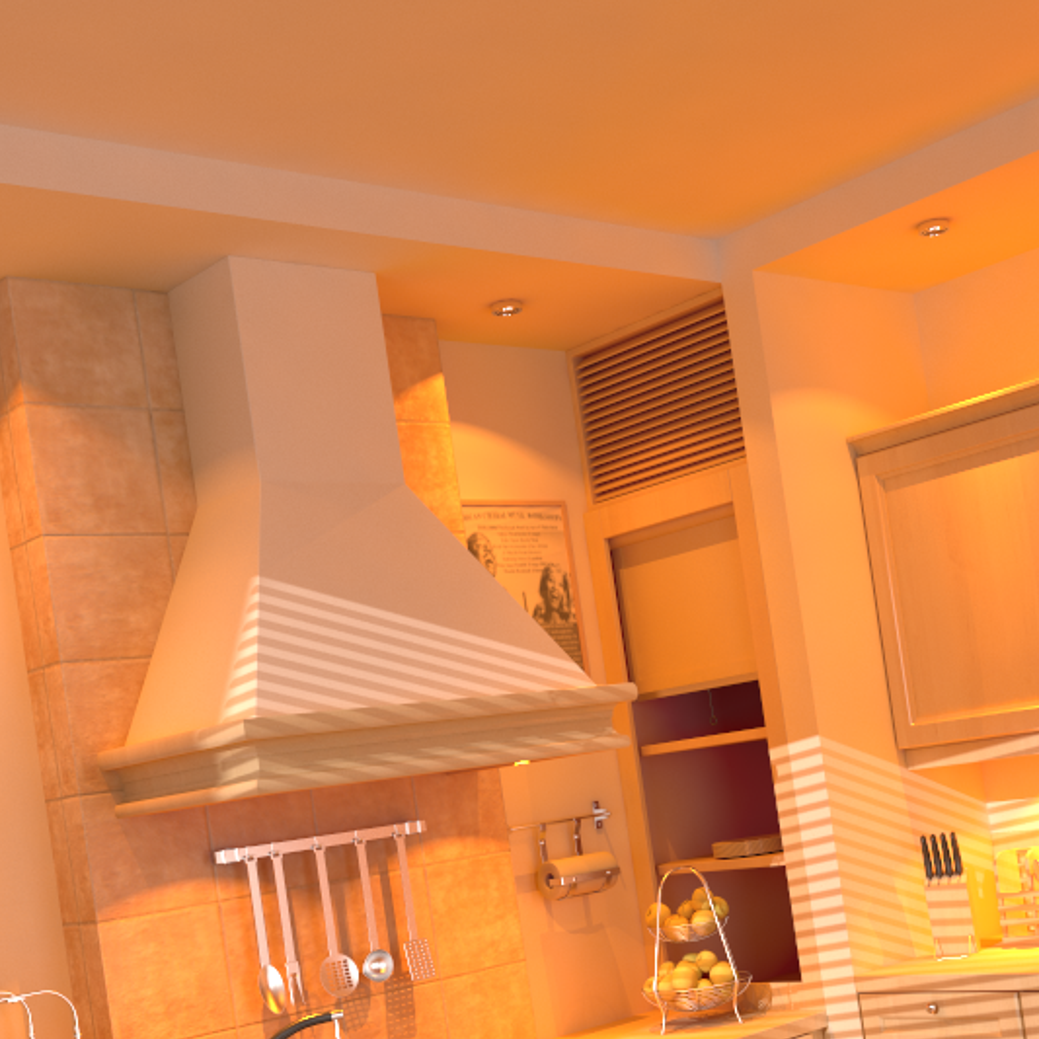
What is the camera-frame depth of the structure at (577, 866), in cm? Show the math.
Edge pixels: (594, 800), (594, 892)
True span parallel to the image plane ≈ 22.7 cm
Span in pixels = 892 - 800 = 92 px
Focal length ≈ 1730 px
Distance = focal length × true span / span in pixels = 1730 × 22.7 / 92 = 426.9 cm
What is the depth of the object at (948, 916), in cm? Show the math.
Edge pixels: (945, 875), (958, 956)
True span parallel to the image plane ≈ 19.4 cm
Span in pixels = √((958 - 945)² + (956 - 875)²) = 82 px
Distance = focal length × true span / span in pixels = 1730 × 19.4 / 82 = 409.3 cm
